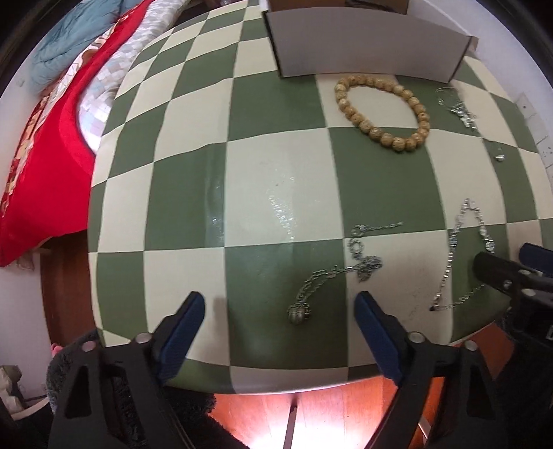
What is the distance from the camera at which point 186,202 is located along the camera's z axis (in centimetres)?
14.8

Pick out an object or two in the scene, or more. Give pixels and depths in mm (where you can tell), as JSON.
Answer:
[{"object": "silver linked chain", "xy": [459, 263]}, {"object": "red cover", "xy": [40, 165]}, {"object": "round pendant", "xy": [299, 313], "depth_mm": 118}, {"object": "wooden bead bracelet", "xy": [382, 113]}, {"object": "open white cardboard box", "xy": [365, 46]}]

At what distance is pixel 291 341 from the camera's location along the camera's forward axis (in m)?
0.115

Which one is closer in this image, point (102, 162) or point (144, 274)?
point (144, 274)

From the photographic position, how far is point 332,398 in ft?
1.472

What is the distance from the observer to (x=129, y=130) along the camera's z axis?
186 mm

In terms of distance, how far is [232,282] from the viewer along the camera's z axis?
0.129 meters

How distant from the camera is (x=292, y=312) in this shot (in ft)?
0.389

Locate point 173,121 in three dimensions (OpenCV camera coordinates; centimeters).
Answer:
(-9.7, -9.9, 17.0)

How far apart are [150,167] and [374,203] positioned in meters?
0.183

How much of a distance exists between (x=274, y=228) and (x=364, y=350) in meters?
0.095

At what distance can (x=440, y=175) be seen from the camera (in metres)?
0.117

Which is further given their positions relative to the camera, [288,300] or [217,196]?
[217,196]

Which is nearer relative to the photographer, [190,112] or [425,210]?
[425,210]

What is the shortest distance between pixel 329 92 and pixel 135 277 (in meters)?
0.218

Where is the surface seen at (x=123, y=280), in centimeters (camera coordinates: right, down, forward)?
(-13.3, 4.7, 14.7)

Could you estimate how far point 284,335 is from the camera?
11.7cm

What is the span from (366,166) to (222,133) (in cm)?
11.0
